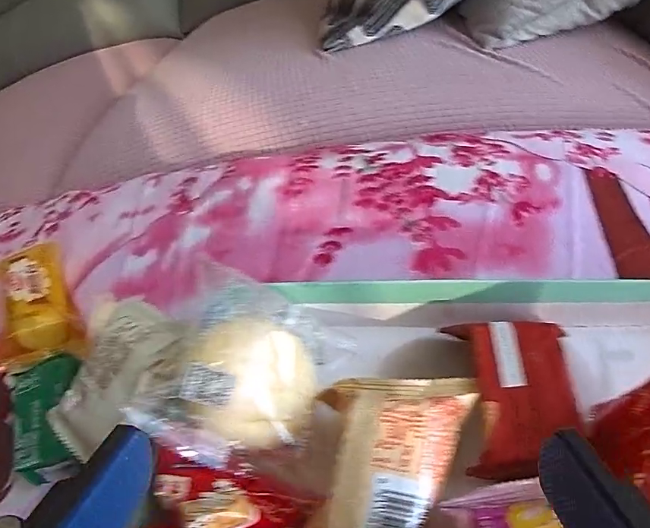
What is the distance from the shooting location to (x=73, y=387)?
21.0 centimetres

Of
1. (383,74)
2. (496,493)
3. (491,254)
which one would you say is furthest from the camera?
(383,74)

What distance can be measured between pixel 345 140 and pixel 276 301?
229 mm

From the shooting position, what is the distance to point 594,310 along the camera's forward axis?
0.201 meters

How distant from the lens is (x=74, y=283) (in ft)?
1.026

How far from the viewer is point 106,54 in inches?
31.15

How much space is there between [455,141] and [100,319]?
0.882ft

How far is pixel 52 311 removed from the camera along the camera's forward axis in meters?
0.261

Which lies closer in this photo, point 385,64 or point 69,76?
point 385,64

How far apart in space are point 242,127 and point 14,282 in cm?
24.6

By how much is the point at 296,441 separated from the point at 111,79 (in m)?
0.756

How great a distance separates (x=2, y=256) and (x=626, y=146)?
0.538 meters

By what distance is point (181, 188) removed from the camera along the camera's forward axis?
362 millimetres

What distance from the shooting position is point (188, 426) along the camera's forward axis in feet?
0.529

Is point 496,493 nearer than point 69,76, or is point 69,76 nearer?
point 496,493

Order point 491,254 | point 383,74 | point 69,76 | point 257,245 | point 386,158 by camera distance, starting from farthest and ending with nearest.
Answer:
point 69,76 > point 383,74 > point 386,158 > point 257,245 > point 491,254

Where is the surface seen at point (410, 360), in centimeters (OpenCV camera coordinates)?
(4.1, 4.6, 21.7)

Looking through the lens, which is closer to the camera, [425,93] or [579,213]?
[579,213]

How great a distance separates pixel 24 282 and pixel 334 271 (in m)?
0.206

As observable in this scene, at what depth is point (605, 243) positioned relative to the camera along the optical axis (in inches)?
9.46

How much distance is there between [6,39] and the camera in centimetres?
83.9

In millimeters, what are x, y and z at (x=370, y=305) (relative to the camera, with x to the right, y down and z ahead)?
(22, 20, 227)

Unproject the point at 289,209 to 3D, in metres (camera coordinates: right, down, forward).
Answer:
(-0.024, -0.037, 0.311)
